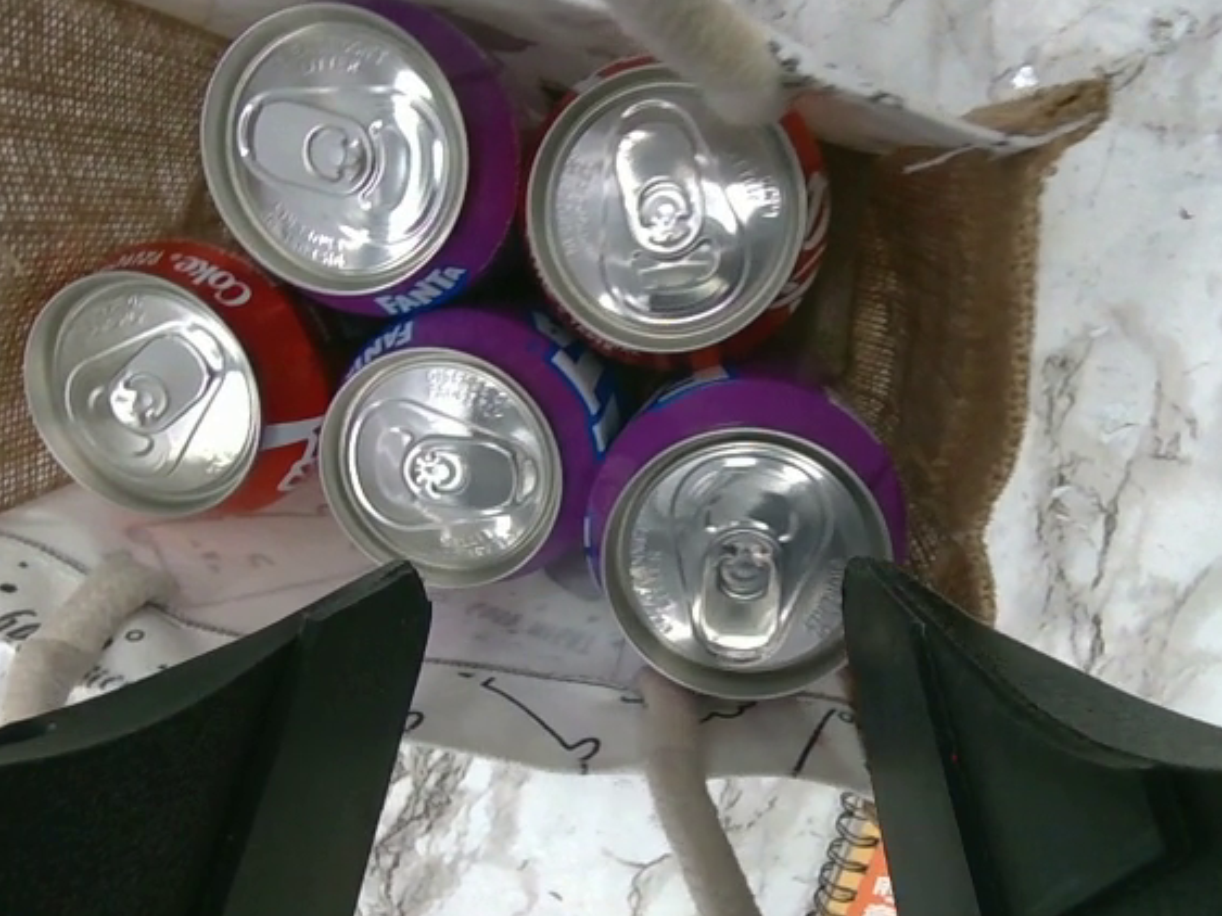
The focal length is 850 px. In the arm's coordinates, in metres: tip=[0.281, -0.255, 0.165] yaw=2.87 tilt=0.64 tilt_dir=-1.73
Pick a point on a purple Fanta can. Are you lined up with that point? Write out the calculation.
Purple Fanta can: pixel (736, 493)
Where the gripper would land if it went straight down: (643, 547)
Error right in the picture ~ 0.018 m
Error up in the picture ~ 0.011 m
Picture right, in the arm's axes = (cos(yaw), sin(yaw)) = (cos(2.87), sin(2.87)) = (-0.963, 0.268)
Picture up, in the arm's axes = (-sin(yaw), cos(yaw)) = (-0.268, -0.963)
Move = error right * picture right + error up * picture up = 0.018 * (-0.963, 0.268) + 0.011 * (-0.268, -0.963) = (-0.020, -0.006) m
Goal = tip + move = (0.281, -0.255) + (-0.020, -0.006) = (0.261, -0.261) m
Length of the move = sqrt((-0.020)**2 + (-0.006)**2) = 0.021 m
Lined up (within 0.02 m)? 0.021 >= 0.02, so no
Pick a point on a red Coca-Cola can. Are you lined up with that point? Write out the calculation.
Red Coca-Cola can: pixel (176, 367)
Where the gripper would land if it went straight down: (643, 547)
Error right in the picture ~ -0.102 m
Error up in the picture ~ 0.033 m
Picture right, in the arm's axes = (cos(yaw), sin(yaw)) = (cos(2.87), sin(2.87)) = (-0.963, 0.268)
Picture up, in the arm's axes = (-sin(yaw), cos(yaw)) = (-0.268, -0.963)
Move = error right * picture right + error up * picture up = -0.102 * (-0.963, 0.268) + 0.033 * (-0.268, -0.963) = (0.089, -0.059) m
Goal = tip + move = (0.281, -0.255) + (0.089, -0.059) = (0.370, -0.314) m
Length of the move = sqrt(0.089**2 + (-0.059)**2) = 0.107 m
Lined up (within 0.02 m)? 0.107 >= 0.02, so no
